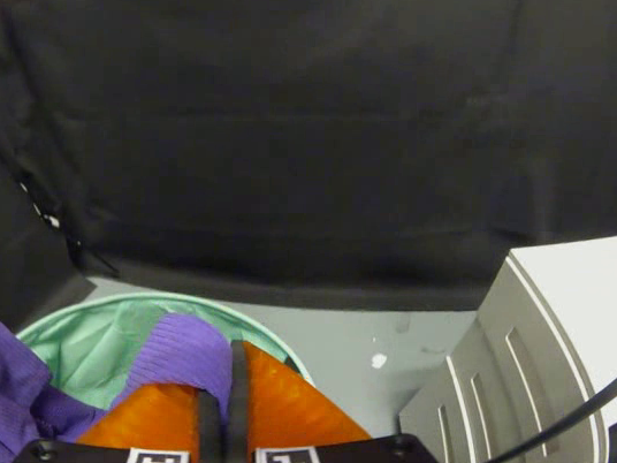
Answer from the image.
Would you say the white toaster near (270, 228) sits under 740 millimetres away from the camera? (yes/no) No white toaster in view, so I can't say.
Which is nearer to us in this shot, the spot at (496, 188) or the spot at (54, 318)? the spot at (54, 318)
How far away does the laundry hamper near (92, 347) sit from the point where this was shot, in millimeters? around 438 millimetres
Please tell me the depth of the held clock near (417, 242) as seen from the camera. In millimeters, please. No held clock in view, so I can't say.
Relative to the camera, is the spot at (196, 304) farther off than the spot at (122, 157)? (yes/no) no
